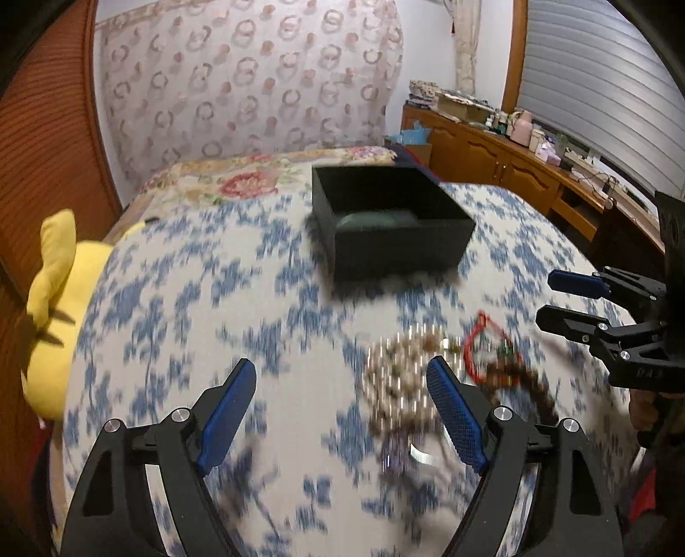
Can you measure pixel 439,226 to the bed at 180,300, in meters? around 0.230 meters
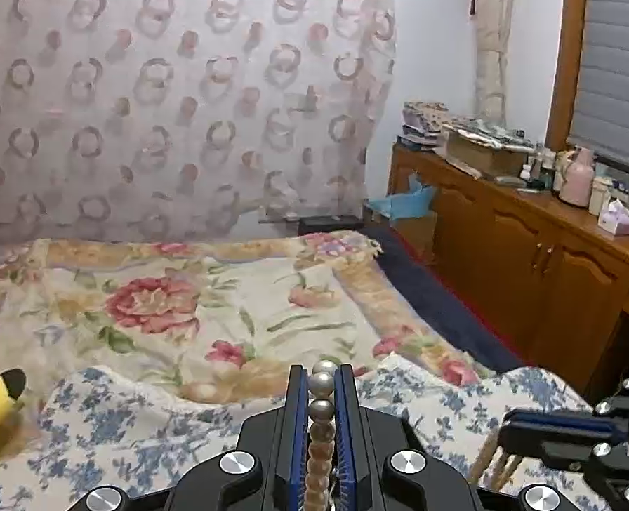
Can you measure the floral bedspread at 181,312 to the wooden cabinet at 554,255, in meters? around 1.287 meters
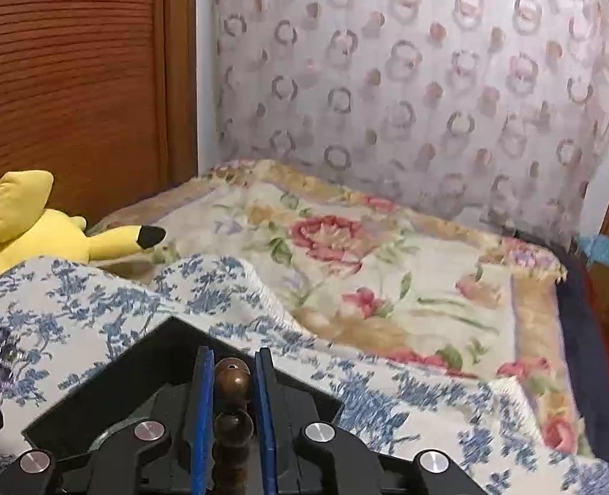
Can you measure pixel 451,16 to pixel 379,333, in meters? around 1.629 meters
